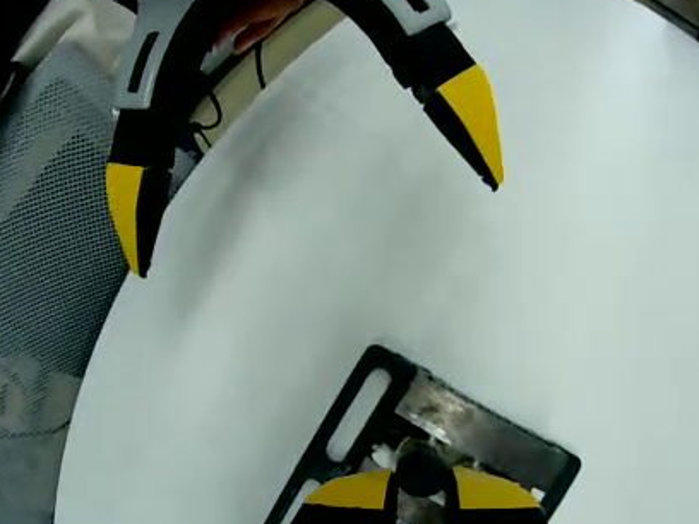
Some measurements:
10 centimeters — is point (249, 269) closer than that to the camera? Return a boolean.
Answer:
False
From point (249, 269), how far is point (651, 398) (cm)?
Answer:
Around 25.6 centimeters, point to point.
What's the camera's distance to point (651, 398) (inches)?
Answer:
Somewhere near 5.8 inches.
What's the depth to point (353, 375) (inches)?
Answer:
Close to 7.1 inches.
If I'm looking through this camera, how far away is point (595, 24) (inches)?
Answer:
Estimated at 9.7 inches.
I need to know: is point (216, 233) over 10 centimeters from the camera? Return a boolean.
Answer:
True
